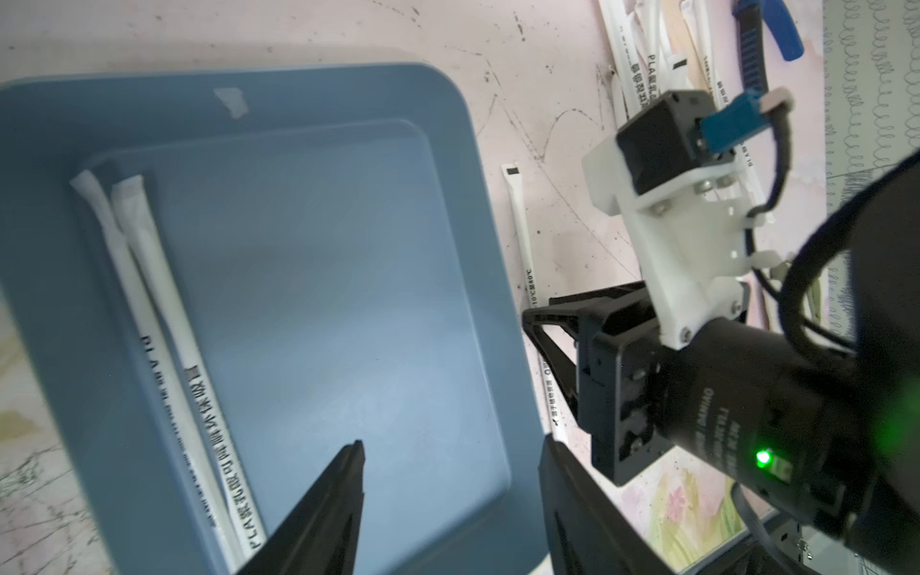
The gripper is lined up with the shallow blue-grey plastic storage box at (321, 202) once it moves 7.3 cm to the left and 4.5 cm up.
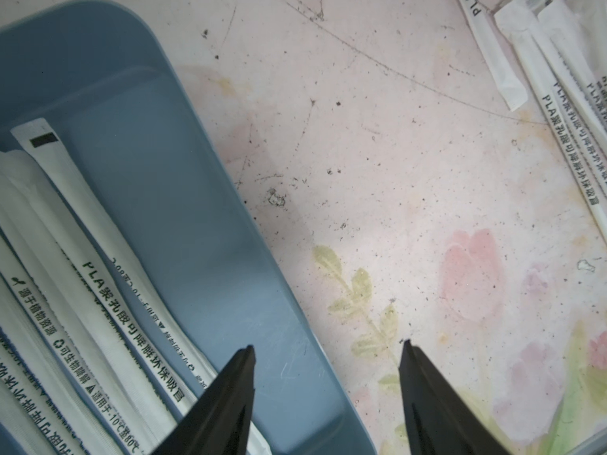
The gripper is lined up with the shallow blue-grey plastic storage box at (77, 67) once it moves 12.9 cm to the left and 9.0 cm up.
